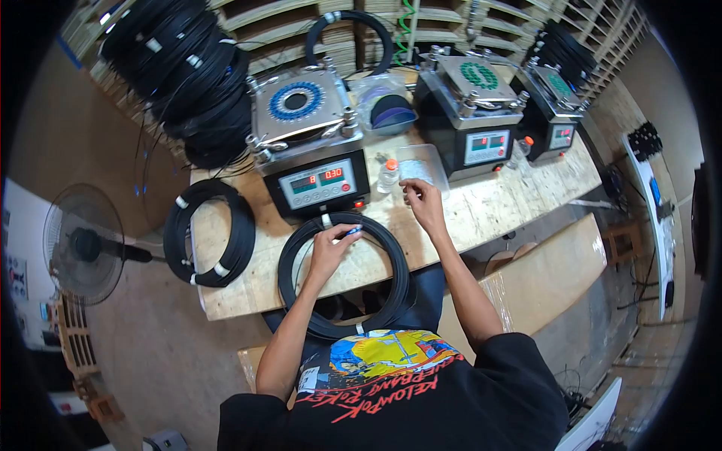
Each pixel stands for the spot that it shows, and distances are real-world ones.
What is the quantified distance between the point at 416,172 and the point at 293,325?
502 millimetres

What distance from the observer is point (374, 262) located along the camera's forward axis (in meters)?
0.585

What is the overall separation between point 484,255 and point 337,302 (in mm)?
1010

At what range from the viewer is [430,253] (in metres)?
0.588

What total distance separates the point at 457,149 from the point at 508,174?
11.41 inches

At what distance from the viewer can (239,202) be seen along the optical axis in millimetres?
553

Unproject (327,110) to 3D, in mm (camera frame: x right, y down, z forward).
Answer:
(-57, -208, 397)

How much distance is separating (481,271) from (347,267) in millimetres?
1171

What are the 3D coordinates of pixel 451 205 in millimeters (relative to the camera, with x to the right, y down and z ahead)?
(272, -47, 625)

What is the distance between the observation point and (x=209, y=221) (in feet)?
2.024

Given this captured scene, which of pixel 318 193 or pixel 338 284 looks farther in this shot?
pixel 338 284

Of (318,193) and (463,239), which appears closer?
(318,193)

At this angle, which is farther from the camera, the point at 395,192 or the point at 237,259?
the point at 395,192

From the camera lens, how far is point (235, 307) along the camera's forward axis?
550 mm

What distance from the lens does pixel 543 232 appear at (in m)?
1.323

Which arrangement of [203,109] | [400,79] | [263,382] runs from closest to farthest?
[263,382]
[203,109]
[400,79]

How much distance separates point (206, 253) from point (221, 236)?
7.6cm

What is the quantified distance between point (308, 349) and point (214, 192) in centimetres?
50.3

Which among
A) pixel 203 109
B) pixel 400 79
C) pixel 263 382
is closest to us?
pixel 263 382

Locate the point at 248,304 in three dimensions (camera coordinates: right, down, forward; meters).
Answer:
(-0.296, 0.225, 0.550)

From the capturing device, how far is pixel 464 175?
0.643 meters

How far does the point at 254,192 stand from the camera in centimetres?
62.9

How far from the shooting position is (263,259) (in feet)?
1.935
